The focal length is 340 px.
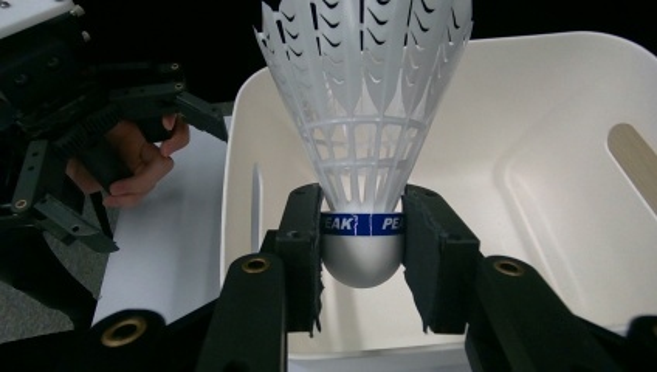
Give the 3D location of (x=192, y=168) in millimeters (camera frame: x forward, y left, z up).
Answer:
(364, 146, 19)

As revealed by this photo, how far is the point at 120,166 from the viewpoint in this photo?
26.5 centimetres

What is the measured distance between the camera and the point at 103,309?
0.29 metres

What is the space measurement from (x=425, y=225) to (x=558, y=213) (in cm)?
28.0

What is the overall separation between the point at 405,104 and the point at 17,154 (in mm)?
225

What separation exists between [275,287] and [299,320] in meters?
0.02

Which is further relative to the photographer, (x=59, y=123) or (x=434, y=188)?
(x=434, y=188)

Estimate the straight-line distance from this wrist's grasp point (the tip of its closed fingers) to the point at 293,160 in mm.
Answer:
182

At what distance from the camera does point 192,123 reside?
0.767 ft

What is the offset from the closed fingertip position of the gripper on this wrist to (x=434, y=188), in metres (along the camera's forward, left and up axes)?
(0.222, -0.097, 0.004)

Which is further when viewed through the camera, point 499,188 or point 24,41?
point 499,188

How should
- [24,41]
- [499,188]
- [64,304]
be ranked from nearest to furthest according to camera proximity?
[24,41]
[499,188]
[64,304]

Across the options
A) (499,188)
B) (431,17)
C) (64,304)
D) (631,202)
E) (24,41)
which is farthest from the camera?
(64,304)

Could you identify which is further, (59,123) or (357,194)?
(59,123)

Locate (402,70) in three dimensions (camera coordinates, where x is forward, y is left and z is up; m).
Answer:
(0.082, -0.018, 0.028)

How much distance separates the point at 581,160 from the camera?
0.27m

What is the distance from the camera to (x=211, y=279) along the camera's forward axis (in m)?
0.29

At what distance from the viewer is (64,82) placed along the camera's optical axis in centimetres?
20.6

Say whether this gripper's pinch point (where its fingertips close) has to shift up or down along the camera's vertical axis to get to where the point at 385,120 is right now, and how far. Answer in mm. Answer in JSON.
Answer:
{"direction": "up", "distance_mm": 23}

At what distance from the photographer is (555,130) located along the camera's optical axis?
0.932 feet

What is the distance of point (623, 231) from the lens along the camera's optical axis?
0.797ft

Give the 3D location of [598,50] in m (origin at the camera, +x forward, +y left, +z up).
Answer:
(0.229, -0.186, 0.093)

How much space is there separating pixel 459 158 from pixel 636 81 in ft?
0.45

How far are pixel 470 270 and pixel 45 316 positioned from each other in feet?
3.43

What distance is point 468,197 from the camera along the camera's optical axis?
0.33 meters

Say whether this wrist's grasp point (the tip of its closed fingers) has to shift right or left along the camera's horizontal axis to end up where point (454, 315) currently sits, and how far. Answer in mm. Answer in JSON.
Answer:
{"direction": "right", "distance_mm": 20}
